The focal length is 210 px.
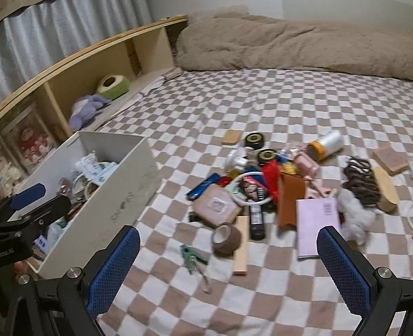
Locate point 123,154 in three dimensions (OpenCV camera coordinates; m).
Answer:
(-0.186, -0.031, 0.448)

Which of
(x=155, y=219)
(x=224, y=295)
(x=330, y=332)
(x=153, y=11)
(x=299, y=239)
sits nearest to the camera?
(x=330, y=332)

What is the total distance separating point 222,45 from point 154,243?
2.981ft

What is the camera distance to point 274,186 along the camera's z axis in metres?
0.323

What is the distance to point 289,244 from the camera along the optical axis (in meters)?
0.276

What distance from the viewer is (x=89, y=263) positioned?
2.97 inches

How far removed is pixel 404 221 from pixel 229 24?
104.1 centimetres

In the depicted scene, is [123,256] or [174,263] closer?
[123,256]

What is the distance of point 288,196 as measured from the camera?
311 millimetres

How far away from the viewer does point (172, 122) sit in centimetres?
64.8

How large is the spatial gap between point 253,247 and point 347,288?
23.8 cm

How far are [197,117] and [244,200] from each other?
0.373 metres

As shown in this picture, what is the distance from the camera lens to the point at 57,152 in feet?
1.414

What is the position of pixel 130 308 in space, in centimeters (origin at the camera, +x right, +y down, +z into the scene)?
(-11.7, 20.3, 24.3)

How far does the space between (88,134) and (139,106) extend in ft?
1.174

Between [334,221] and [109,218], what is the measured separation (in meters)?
0.352

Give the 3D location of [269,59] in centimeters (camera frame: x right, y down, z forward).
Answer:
(27.6, -49.1, 83.0)

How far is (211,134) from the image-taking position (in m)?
0.560

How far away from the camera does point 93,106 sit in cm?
72.9

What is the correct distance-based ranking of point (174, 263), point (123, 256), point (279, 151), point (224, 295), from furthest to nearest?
point (279, 151) → point (174, 263) → point (224, 295) → point (123, 256)

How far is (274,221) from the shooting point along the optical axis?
0.313m

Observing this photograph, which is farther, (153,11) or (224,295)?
(153,11)

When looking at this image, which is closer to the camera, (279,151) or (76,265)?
(76,265)
